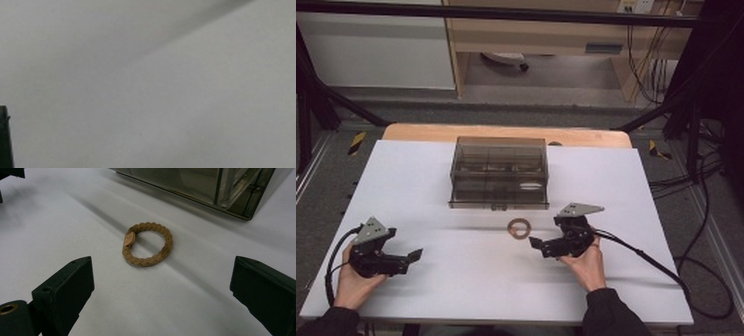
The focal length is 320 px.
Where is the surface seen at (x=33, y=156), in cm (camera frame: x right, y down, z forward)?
(-4.6, 2.9, 12.6)

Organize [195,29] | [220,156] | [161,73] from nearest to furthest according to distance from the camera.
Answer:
[220,156] < [161,73] < [195,29]

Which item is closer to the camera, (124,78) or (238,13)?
(124,78)

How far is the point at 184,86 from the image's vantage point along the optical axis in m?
0.158

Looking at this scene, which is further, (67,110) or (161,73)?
(161,73)

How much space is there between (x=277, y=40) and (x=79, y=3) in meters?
0.113

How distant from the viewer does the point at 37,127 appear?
13.4 centimetres

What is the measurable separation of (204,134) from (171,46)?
5.2 centimetres

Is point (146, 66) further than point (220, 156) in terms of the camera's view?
Yes

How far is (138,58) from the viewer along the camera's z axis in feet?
0.542

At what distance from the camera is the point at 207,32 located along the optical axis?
184mm

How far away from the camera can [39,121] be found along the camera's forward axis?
0.136 metres

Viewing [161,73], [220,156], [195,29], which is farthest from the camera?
[195,29]

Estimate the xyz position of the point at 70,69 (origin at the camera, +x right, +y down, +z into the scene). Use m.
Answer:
(-0.038, -0.007, 0.155)

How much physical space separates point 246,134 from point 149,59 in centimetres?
5.8

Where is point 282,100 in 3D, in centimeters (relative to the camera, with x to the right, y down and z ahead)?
(6.4, 0.8, 16.1)

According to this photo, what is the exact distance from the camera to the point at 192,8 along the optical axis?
19.4cm

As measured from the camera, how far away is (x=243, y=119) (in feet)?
0.496

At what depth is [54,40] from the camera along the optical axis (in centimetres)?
16.5

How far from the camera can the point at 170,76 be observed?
0.161 meters

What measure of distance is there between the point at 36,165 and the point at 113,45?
7.4cm

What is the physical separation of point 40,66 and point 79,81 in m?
0.021

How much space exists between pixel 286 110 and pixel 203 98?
0.040 metres
